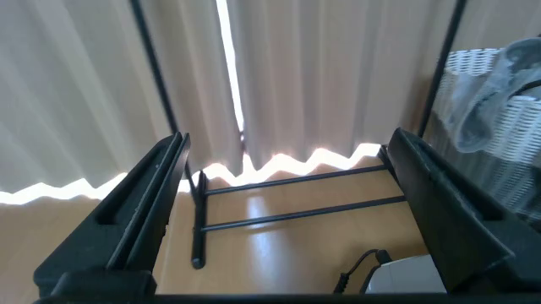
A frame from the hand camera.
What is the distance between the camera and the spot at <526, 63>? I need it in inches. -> Approx. 21.6 inches.
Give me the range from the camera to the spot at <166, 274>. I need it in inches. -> Approx. 31.6 inches.
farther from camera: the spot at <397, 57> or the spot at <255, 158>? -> The spot at <255, 158>.
